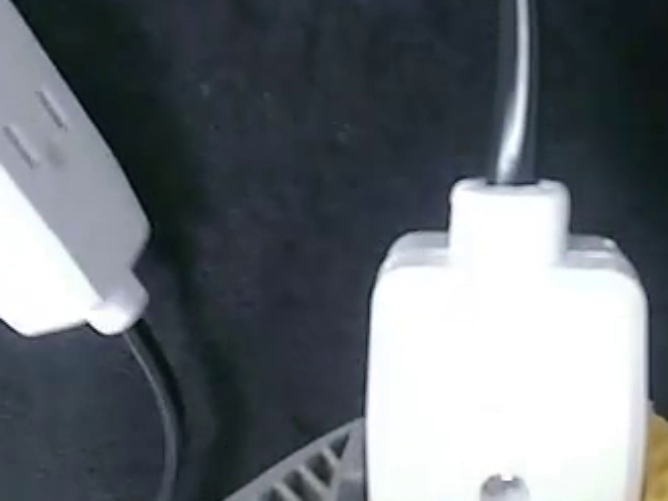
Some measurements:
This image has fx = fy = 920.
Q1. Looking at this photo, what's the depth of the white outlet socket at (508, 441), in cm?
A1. 10.6 cm

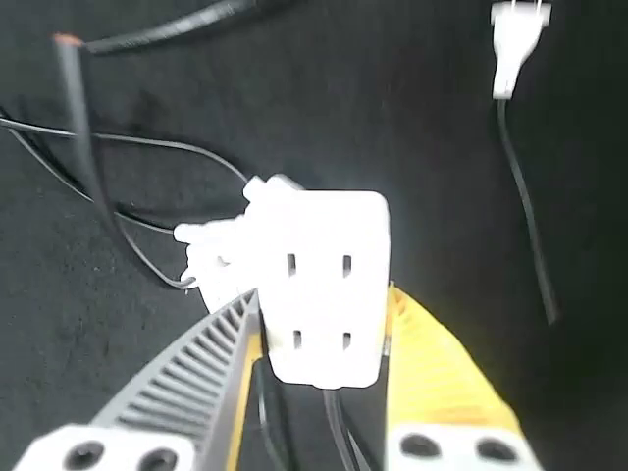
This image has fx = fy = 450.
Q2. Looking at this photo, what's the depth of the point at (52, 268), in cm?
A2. 26.8 cm

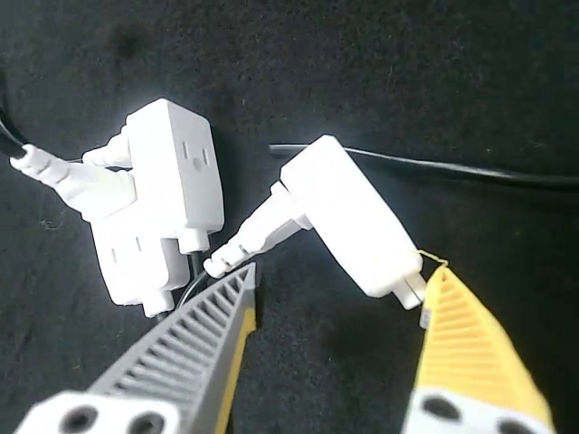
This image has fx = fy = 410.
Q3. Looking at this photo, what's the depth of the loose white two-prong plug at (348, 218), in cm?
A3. 12.7 cm

